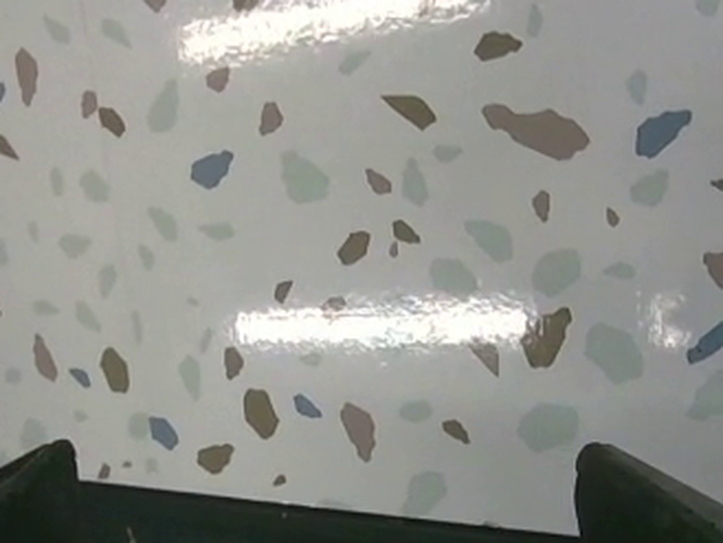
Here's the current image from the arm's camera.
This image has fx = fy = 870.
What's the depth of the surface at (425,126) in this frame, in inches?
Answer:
10.4
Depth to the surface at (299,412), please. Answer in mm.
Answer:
303
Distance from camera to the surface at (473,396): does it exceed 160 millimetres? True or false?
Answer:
True
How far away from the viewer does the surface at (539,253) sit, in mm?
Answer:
254
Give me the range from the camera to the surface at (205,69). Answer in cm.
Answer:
29.8
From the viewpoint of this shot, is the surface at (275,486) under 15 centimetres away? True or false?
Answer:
False
